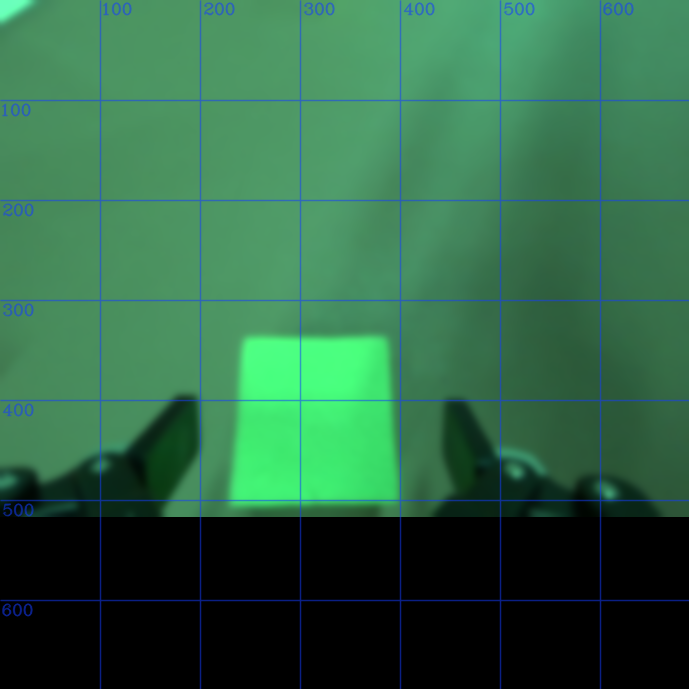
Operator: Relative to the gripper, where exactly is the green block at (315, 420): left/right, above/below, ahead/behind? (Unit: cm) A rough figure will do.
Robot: left 0, up 0 and back 1
